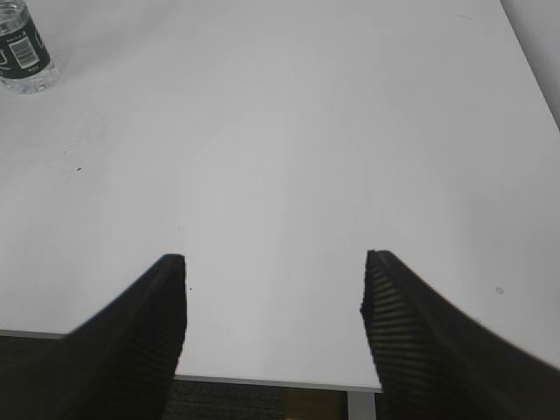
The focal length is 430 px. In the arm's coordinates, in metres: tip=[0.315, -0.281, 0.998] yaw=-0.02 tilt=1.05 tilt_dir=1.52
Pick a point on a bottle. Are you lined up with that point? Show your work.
Bottle: at (28, 69)
Where the gripper would land if it went straight down: (256, 406)
Gap right in the picture ≈ -0.225 m
Gap up in the picture ≈ 0.298 m
Picture right, in the arm's axes = (cos(yaw), sin(yaw)) = (cos(-0.02), sin(-0.02)) = (1.000, -0.020)
Picture up, in the arm's axes = (-sin(yaw), cos(yaw)) = (0.020, 1.000)
Move = gap right × picture right + gap up × picture up = -0.225 × (1.000, -0.020) + 0.298 × (0.020, 1.000) = (-0.219, 0.302) m
Target = tip + move = (0.315, -0.281) + (-0.219, 0.302) = (0.096, 0.021) m
Distance to move = √((-0.219)² + 0.302²) = 0.373 m
Lined up (within 0.02 m)? 0.373 ≥ 0.02, so no
